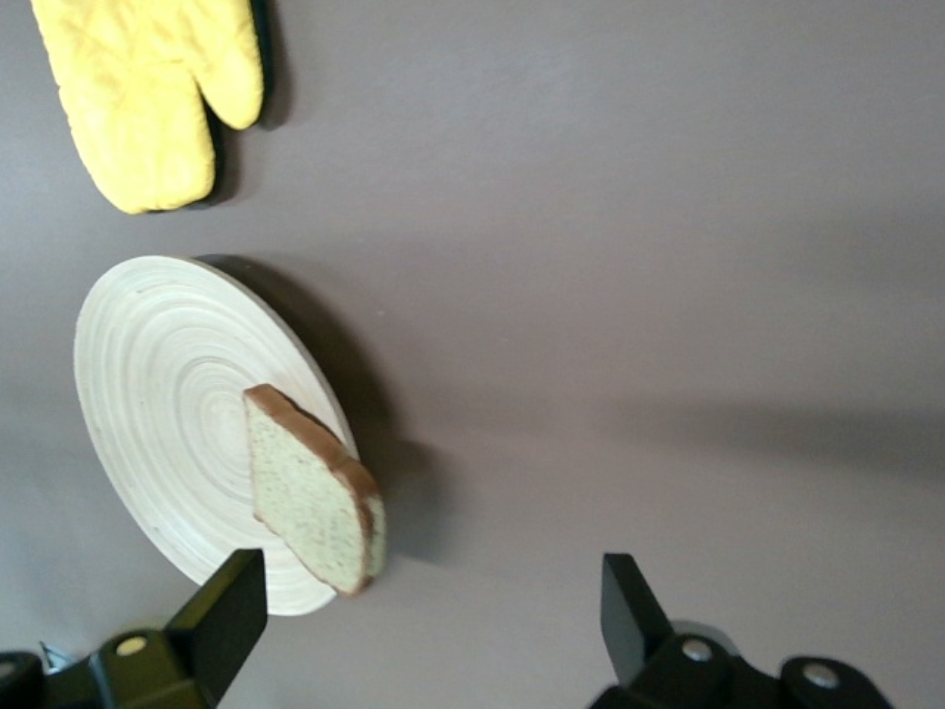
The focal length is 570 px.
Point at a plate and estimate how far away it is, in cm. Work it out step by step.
Position in the image: (174, 336)
Opposite edges: (118, 264), (322, 605)
Size in pixels = √((322 - 118)² + (605 - 264)²) = 397 px
Real size ≈ 28.8 cm
Distance from the camera = focal length × real size / size in pixels = 570 × 28.8 / 397 = 41.4 cm
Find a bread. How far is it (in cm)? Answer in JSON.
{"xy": [316, 495], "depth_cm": 36.3}
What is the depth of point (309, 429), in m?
0.36
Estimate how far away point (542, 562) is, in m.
0.38
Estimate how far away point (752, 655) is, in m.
0.33
